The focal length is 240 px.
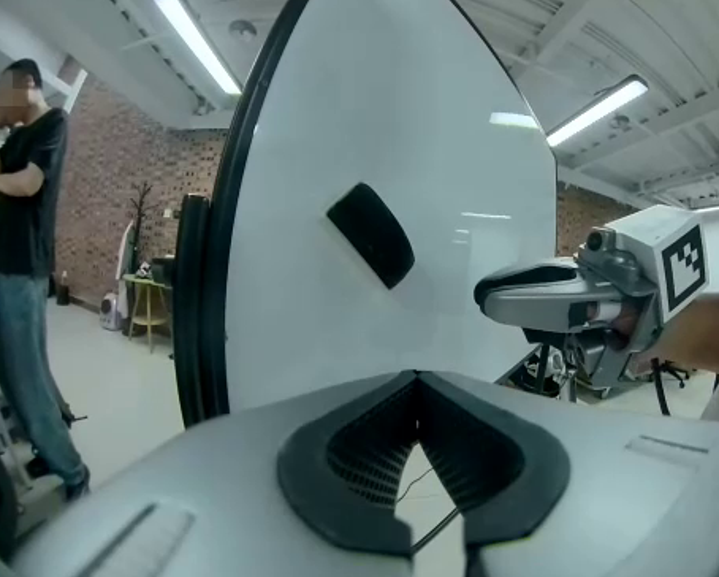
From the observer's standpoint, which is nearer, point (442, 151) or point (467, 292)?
point (442, 151)

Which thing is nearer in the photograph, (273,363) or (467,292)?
(273,363)

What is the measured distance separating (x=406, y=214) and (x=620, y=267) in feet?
0.881

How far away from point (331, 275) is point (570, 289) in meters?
0.228

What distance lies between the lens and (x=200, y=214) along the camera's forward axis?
0.581ft

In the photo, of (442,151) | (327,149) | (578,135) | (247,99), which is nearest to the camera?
(247,99)

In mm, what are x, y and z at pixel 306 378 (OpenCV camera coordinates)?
(-61, 100, 270)

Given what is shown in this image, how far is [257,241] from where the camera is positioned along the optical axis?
220mm

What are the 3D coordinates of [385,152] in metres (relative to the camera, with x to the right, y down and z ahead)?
(0.029, -0.181, 0.289)

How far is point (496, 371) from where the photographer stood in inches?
23.28

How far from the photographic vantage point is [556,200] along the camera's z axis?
893mm

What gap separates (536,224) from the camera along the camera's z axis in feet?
2.285

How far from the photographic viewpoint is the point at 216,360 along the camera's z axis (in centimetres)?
20.8

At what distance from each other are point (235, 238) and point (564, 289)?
26.0 centimetres

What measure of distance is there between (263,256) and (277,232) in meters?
0.026

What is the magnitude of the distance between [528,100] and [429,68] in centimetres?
266.4

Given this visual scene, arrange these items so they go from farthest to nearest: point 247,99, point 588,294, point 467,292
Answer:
point 467,292 > point 247,99 > point 588,294

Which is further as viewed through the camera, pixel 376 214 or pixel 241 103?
pixel 376 214

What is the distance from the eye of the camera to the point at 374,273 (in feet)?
1.004

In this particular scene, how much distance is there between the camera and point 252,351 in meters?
0.232

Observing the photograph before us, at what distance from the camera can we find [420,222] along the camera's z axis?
13.63 inches

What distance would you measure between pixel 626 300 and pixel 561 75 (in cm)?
277.8

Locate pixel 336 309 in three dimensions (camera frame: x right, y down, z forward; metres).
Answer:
(-0.027, 0.025, 0.281)
